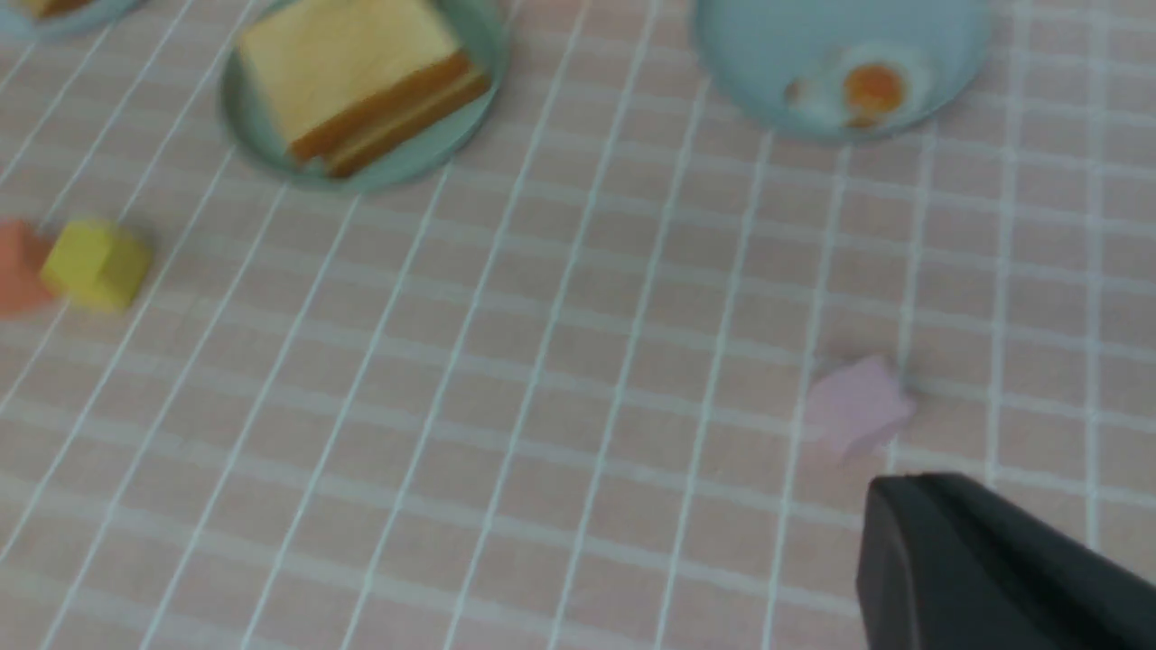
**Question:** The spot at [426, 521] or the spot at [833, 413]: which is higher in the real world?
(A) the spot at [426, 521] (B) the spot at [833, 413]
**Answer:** B

